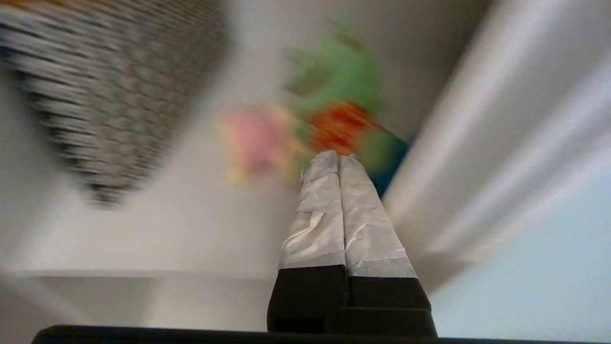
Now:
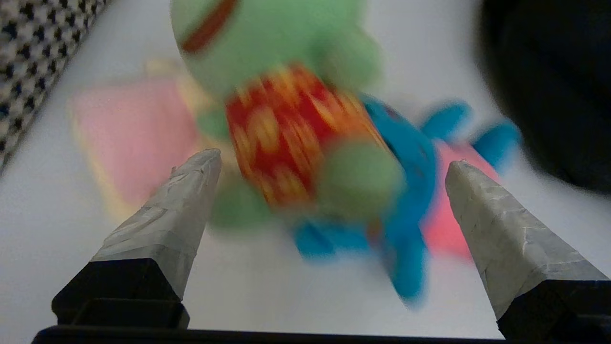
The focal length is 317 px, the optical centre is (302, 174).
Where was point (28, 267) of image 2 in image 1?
[161, 196]
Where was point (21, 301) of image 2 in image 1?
[159, 212]
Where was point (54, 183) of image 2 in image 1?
[171, 155]
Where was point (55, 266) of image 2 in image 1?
[175, 197]
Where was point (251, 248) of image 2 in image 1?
[289, 199]
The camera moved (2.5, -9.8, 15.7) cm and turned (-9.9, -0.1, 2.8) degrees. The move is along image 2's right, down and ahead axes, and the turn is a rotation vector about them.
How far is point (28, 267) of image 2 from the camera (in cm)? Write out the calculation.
In image 1: (161, 196)
Lens distortion: small
With the camera's turn undone = (161, 196) rotated by (9.9, 0.1, -2.8) degrees = (161, 148)
Shift in x = 161 - 28 = 133 px
Pixels from centre = 161 - 302 = -141 px
Depth = (focal length * move right - pixels from centre * move ahead) / shift = (317 * 2.5 - (-141) * 15.7) / 133 = (792.5 - (-2213.7)) / 133 = 3006.2 / 133 = 22.6 cm
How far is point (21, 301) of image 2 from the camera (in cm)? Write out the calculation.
In image 1: (159, 212)
Lens distortion: small
With the camera's turn undone = (159, 212) rotated by (9.9, 0.1, -2.8) degrees = (161, 164)
Shift in x = 161 - 21 = 140 px
Pixels from centre = 161 - 302 = -141 px
Depth = (focal length * move right - pixels from centre * move ahead) / shift = (317 * 2.5 - (-141) * 15.7) / 140 = (792.5 - (-2213.7)) / 140 = 3006.2 / 140 = 21.5 cm
